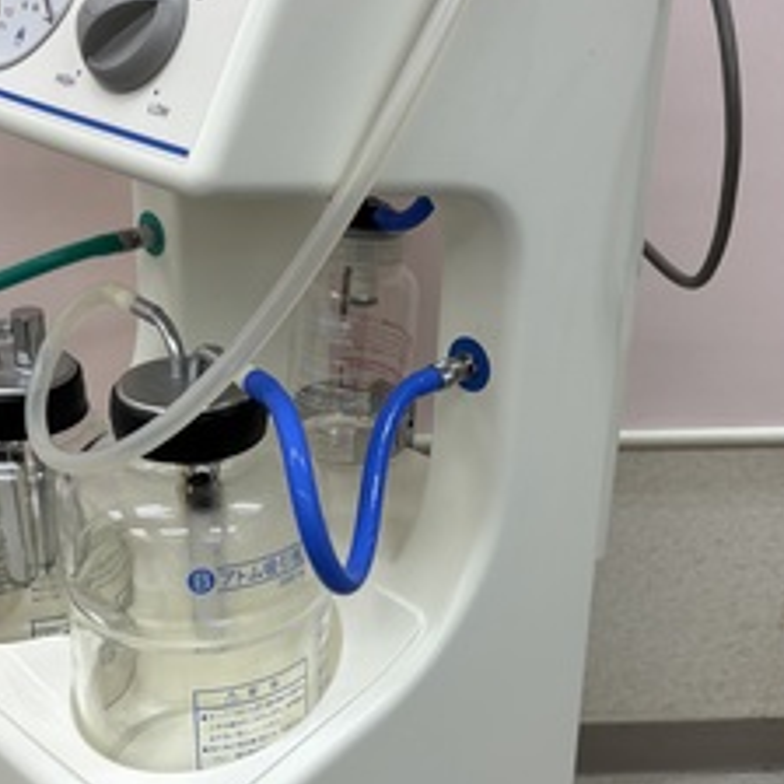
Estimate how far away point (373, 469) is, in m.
0.764
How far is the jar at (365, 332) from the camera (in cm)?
88.8
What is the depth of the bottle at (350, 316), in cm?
88.8
